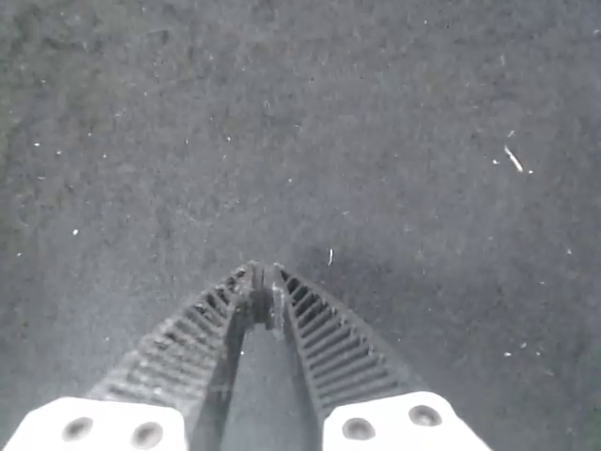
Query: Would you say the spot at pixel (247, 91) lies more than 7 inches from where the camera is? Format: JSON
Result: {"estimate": false}
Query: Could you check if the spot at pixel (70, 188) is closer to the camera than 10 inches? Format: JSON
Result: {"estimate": true}
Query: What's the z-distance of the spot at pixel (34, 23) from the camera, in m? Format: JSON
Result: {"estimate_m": 0.149}
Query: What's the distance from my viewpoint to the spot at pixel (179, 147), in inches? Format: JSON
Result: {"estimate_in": 5.6}
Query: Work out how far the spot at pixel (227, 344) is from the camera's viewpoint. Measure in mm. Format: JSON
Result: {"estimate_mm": 98}
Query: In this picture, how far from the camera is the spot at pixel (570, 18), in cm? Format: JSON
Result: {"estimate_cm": 13.9}
